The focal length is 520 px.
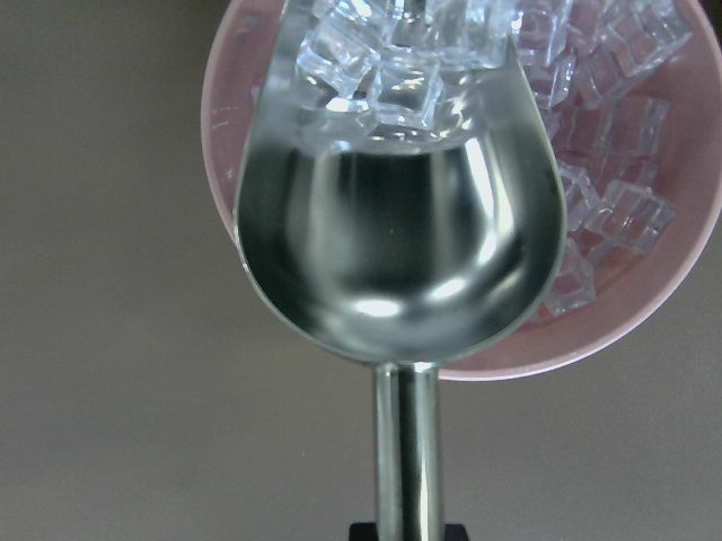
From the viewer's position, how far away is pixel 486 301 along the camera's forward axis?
5.80 inches

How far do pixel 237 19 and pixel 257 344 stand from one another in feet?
0.521

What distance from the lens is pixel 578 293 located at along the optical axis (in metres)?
0.219

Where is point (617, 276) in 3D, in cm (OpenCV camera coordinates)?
(10.4, 0.3, 21.2)

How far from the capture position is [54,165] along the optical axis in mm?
293

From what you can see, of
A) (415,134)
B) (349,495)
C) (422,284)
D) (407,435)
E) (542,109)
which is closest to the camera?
(407,435)

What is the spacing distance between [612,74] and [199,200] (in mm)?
213

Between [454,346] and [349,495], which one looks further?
[349,495]

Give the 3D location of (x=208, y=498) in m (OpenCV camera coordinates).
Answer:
(-0.081, 0.120, 0.272)

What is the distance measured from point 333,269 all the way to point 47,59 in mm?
256

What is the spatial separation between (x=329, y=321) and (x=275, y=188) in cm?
4.7

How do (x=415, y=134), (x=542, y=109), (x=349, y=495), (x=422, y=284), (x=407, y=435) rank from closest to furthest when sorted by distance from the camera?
(x=407, y=435)
(x=422, y=284)
(x=415, y=134)
(x=542, y=109)
(x=349, y=495)

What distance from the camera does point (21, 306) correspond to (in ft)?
0.933

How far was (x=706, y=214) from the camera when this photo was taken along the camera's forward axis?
0.626 ft

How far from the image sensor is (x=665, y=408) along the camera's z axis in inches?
10.87

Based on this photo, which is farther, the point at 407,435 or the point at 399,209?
the point at 399,209

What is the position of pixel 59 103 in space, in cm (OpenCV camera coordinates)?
(-17.3, -9.5, 29.7)

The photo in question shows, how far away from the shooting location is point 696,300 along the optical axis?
11.12 inches

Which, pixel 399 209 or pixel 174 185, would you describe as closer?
pixel 399 209

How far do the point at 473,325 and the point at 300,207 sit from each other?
6.4 centimetres

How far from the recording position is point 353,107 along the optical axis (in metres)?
0.181

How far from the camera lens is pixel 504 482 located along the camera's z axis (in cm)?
27.2

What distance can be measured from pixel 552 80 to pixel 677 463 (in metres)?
0.207
